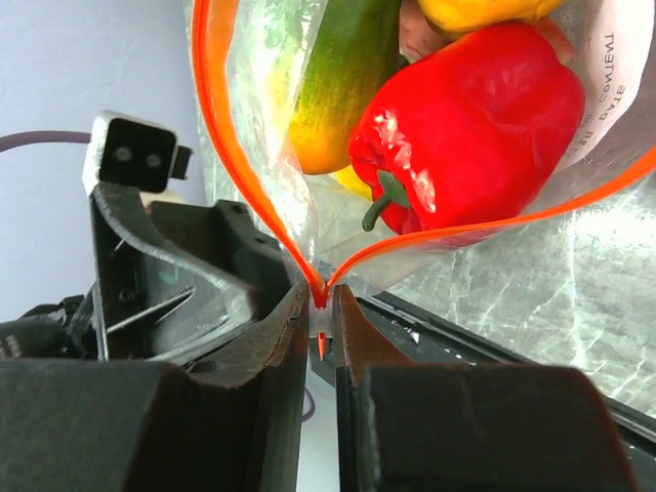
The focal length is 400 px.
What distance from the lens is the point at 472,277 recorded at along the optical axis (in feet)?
0.965

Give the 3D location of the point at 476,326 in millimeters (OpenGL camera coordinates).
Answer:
(105, -62, -301)

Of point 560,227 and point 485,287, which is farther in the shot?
point 485,287

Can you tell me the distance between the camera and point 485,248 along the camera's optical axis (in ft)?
0.918

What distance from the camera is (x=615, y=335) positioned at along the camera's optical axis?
22.6cm

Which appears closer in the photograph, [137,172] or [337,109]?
[337,109]

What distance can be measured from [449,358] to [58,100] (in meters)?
0.607

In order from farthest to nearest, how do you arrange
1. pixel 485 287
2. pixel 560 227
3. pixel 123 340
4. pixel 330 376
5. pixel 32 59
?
pixel 32 59, pixel 330 376, pixel 485 287, pixel 560 227, pixel 123 340

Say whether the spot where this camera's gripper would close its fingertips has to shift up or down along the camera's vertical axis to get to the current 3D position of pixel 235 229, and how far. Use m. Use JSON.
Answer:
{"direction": "up", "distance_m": 0.027}

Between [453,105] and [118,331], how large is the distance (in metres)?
0.168

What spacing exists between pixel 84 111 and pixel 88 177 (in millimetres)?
435

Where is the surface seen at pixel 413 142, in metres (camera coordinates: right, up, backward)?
(0.029, 0.038, -0.153)

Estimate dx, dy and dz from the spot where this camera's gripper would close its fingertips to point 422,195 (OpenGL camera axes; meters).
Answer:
(0.038, 0.037, -0.004)

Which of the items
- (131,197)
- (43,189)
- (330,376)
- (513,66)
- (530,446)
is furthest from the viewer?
(43,189)

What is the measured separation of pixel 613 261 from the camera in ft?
0.716

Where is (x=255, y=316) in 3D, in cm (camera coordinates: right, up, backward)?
(-2.7, -2.5, -13.8)

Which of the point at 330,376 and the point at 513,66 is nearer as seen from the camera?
the point at 513,66

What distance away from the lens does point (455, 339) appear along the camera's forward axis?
1.051 ft

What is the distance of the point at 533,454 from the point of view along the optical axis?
2.9cm

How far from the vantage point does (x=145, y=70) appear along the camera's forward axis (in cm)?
61.1

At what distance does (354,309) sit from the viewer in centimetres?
11.6

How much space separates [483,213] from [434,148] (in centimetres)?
3.2

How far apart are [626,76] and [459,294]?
0.571ft

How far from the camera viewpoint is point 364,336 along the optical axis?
0.094 m

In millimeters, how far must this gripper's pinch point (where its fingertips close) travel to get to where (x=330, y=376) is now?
356

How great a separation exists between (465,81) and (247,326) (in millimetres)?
120

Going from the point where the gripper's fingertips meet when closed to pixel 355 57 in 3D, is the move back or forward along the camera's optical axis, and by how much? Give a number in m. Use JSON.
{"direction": "forward", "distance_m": 0.023}
